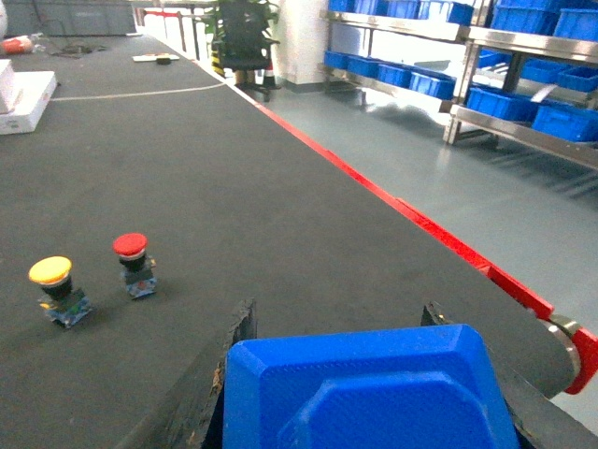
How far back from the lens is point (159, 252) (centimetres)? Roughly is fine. In this image, the depth of point (159, 252) is roughly 55 cm.
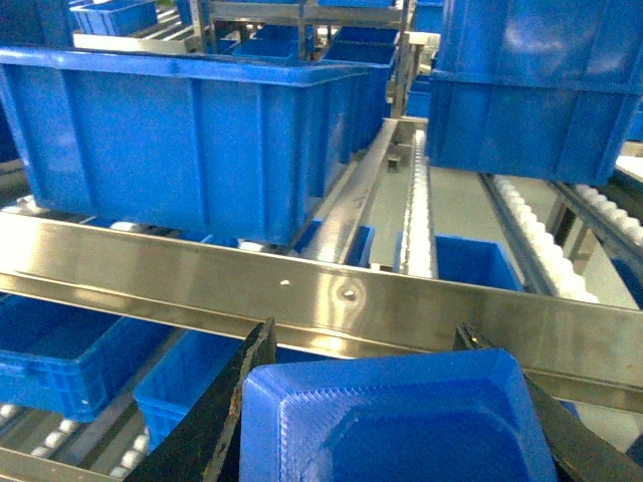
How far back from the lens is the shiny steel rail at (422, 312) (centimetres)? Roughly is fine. In this image, the depth of the shiny steel rail at (422, 312) is roughly 34 cm.
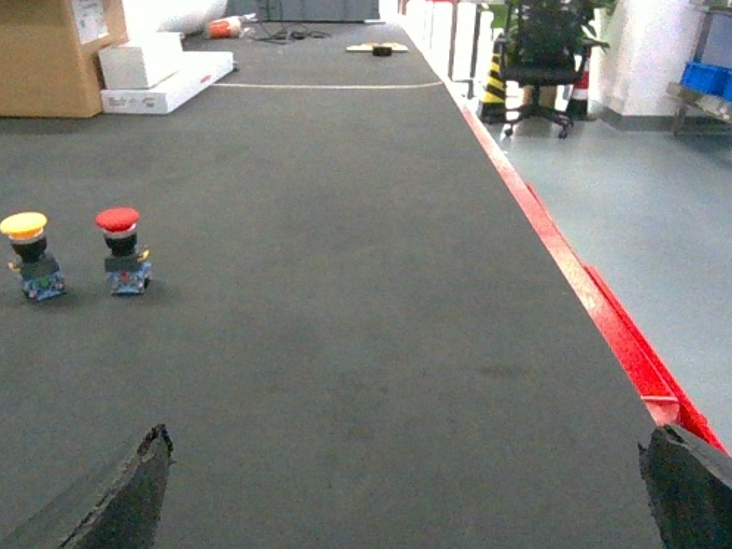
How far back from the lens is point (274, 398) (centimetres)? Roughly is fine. In this image, the depth of point (274, 398) is roughly 44 cm.
